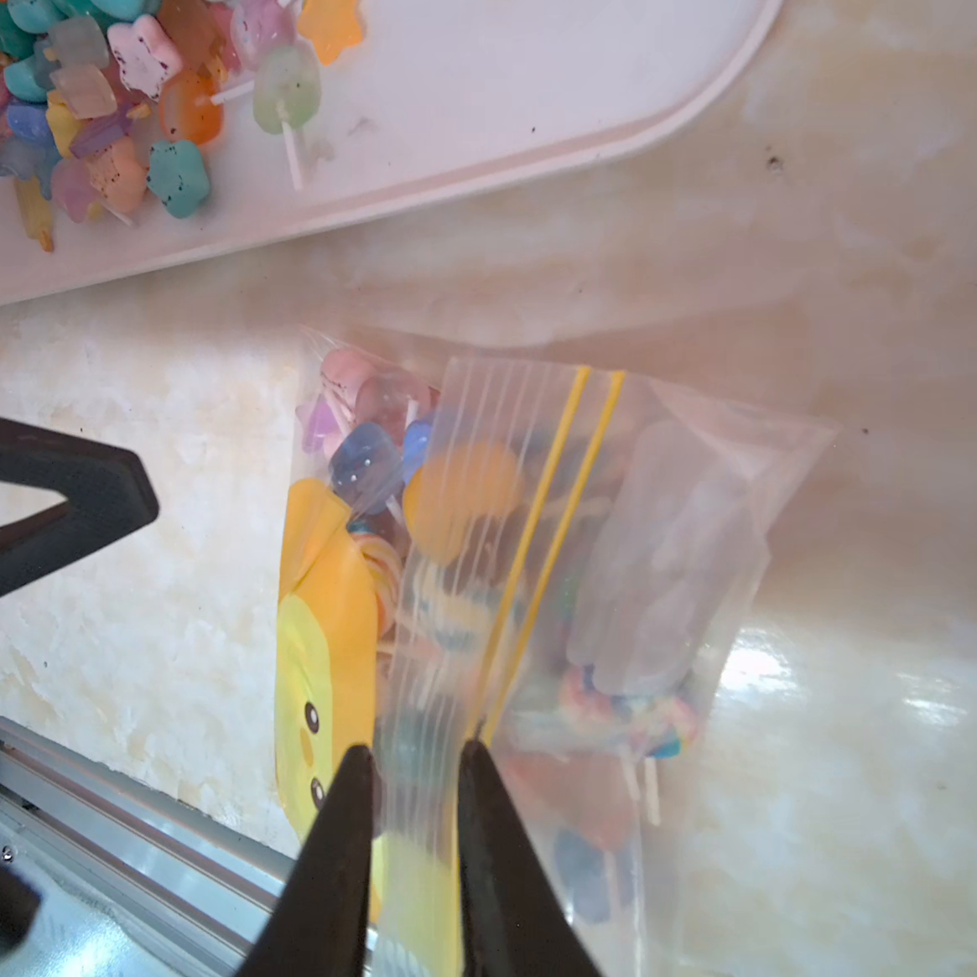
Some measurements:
Is the target, the white tray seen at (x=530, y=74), left or right of where the fingers are?
right
For the hand to aim right at the white tray, up or down according to its camera?
up
How far forward is the white tray, measured from the fingertips along where the gripper points (cm)? Number only.
10.7
